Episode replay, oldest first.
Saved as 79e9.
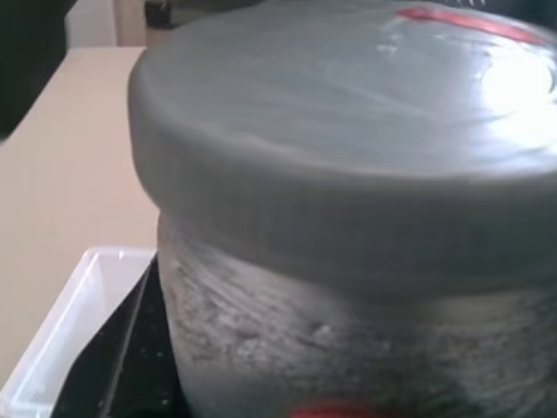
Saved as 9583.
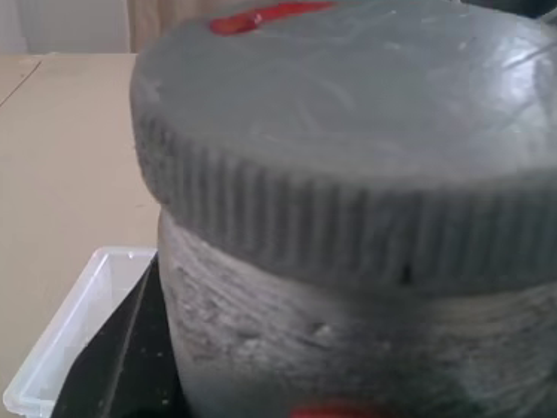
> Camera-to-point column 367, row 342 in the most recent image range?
5.6 cm
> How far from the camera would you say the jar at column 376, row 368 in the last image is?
5.6 cm
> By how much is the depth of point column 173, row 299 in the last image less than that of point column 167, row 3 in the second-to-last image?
3.7 cm
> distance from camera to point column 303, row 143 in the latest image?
5.5 cm
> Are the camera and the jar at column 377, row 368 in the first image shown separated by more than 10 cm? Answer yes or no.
no
